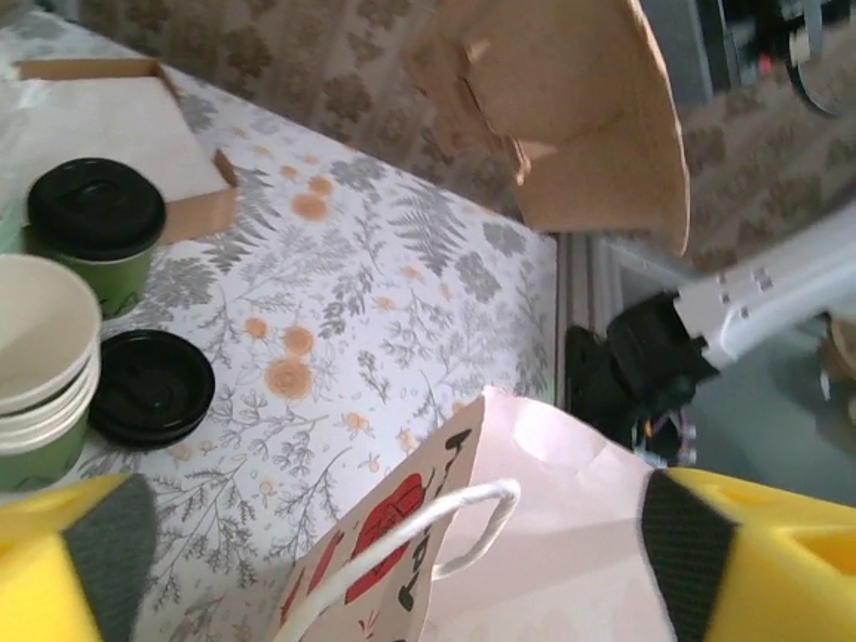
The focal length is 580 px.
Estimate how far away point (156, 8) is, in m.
0.74
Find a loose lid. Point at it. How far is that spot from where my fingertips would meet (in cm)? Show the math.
Where the fingertips would meet: at (397, 498), depth: about 9.4 cm
Loose lid: at (150, 389), depth: about 42.6 cm
Ahead = object depth - fingertip depth = 42.6 - 9.4 = 33.2 cm
Right of the fingertips: about -17.6 cm
Down from the fingertips: about 4.1 cm
Straight-line distance = sqrt(ahead^2 + right^2 + down^2) = sqrt(33.2^2 + (-17.6)^2 + 4.1^2) = 37.8 cm
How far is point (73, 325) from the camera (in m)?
0.30
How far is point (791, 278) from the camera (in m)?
0.43
